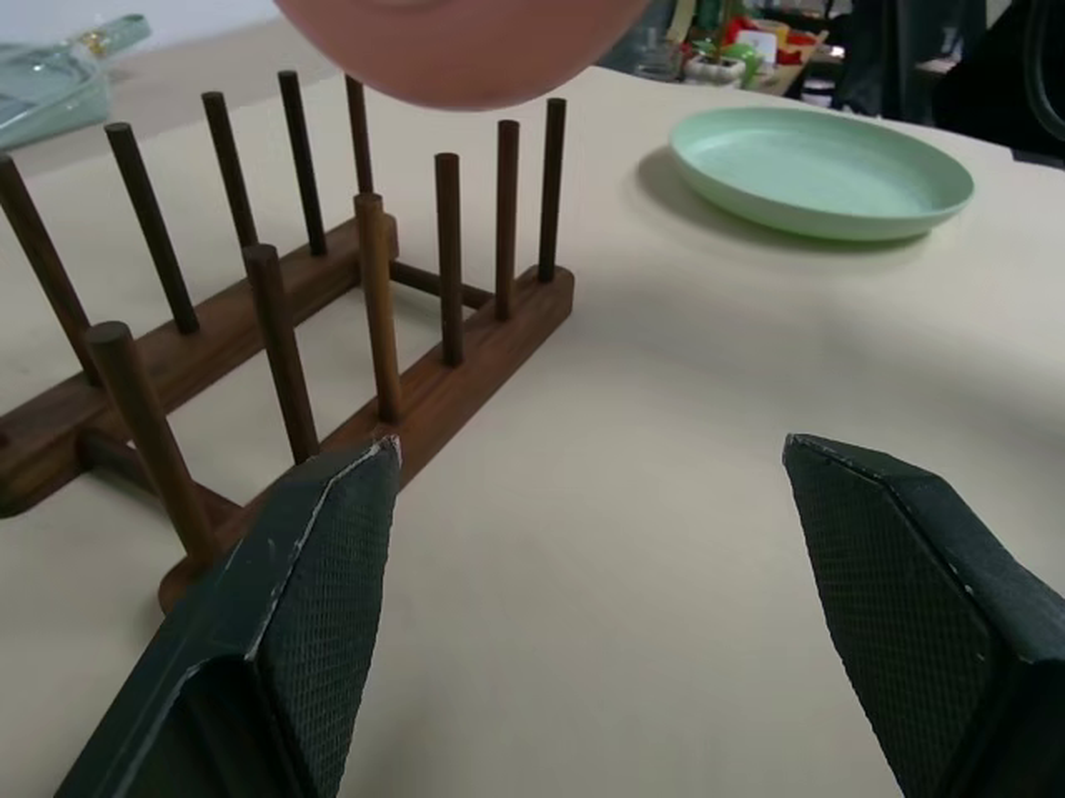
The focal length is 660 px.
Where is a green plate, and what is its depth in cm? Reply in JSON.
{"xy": [822, 168], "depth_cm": 46.5}
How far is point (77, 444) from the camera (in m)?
0.216
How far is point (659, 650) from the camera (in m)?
0.179
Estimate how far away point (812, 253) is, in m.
0.369
